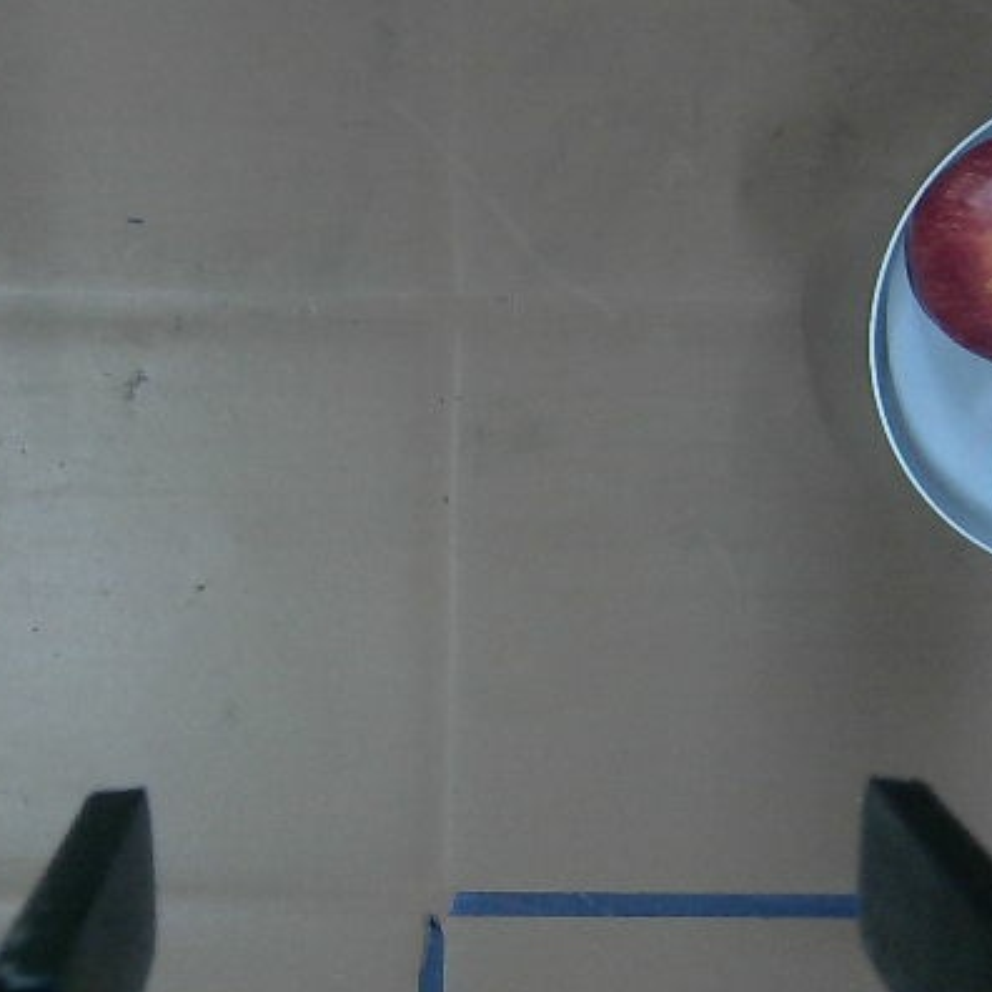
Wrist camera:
Q1. teleop check: sideways distance from claw to the plate at (920,419) (cm)?
A1. Right by 17.4 cm

Q2. From the gripper's perspective, how far above or below its aim is the plate at (920,419) (cm)?
A2. Up by 2.4 cm

Q3. Along the gripper's pointing direction, how far is the fingertip plane from the plate at (920,419) (cm)?
A3. 27.1 cm

